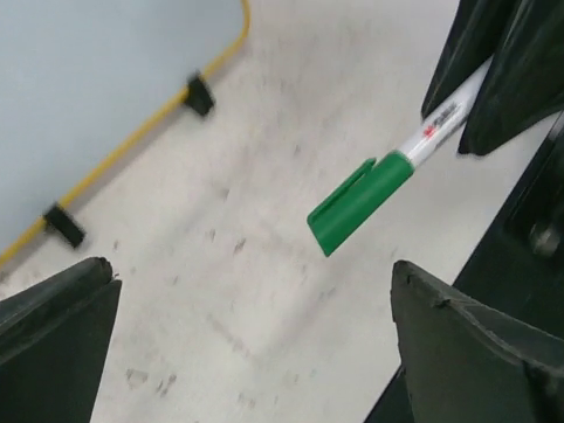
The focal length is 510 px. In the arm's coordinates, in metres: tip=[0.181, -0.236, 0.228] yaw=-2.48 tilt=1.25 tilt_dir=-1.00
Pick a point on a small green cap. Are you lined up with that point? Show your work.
Small green cap: pixel (355, 200)
Where the gripper would land if it went straight down: (175, 342)
Gap right in the image ≈ 0.035 m
Gap up in the image ≈ 0.025 m
Image right, in the arm's axes = (cos(yaw), sin(yaw)) = (cos(-2.48), sin(-2.48)) = (-0.789, -0.614)
Image up, in the arm's axes = (-sin(yaw), cos(yaw)) = (0.614, -0.789)
Move = gap right * image right + gap up * image up = 0.035 * (-0.789, -0.614) + 0.025 * (0.614, -0.789) = (-0.012, -0.041) m
New position = tip + move = (0.181, -0.236) + (-0.012, -0.041) = (0.169, -0.277) m
Distance to move = sqrt((-0.012)^2 + (-0.041)^2) = 0.043 m
Lined up (within 0.02 m)? 0.043 >= 0.02, so no
